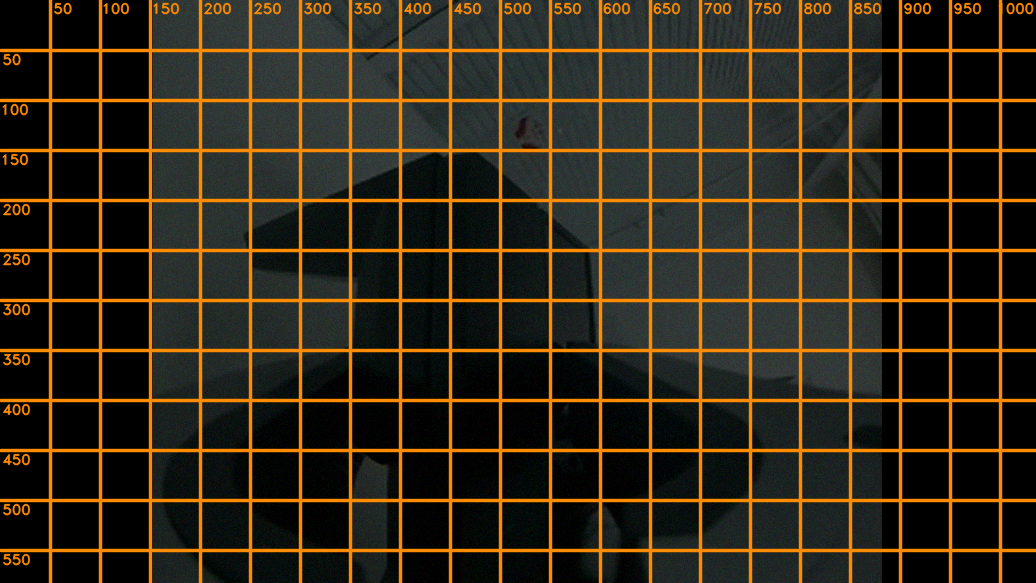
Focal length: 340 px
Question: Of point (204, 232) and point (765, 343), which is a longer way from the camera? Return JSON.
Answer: {"value": "point (765, 343)"}

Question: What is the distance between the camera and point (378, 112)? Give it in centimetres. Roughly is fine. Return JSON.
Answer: {"value_cm": 32}

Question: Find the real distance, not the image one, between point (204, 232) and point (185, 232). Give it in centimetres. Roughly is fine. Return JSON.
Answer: {"value_cm": 1}

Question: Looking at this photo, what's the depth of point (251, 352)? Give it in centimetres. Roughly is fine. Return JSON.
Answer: {"value_cm": 13}

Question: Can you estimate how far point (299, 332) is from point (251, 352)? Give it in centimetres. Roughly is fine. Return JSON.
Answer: {"value_cm": 3}

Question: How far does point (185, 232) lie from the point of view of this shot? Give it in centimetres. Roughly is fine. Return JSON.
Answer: {"value_cm": 11}

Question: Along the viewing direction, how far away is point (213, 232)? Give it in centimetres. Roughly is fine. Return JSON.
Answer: {"value_cm": 12}

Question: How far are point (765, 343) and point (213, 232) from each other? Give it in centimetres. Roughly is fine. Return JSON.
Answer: {"value_cm": 286}

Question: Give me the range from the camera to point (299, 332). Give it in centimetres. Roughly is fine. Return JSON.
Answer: {"value_cm": 16}

